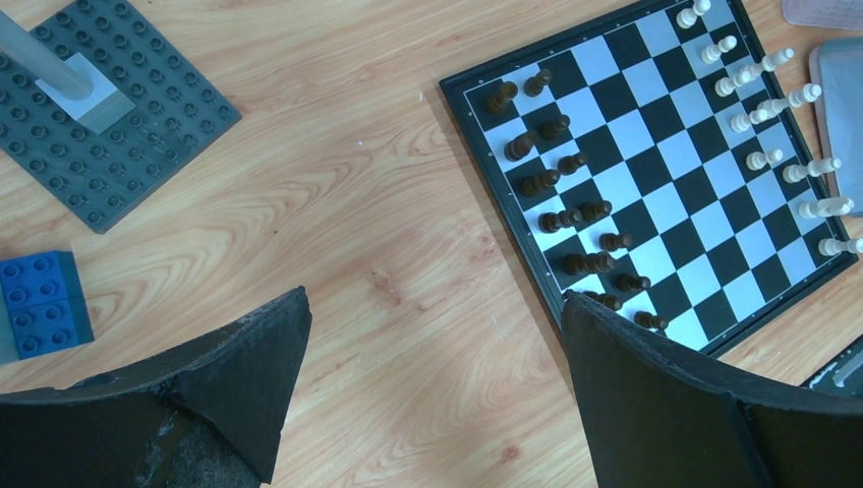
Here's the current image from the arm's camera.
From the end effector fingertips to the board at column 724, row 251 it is 35.7 centimetres.
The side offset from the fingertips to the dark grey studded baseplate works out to 23.2 centimetres to the left.
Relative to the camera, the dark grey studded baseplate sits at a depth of 29.9 centimetres.
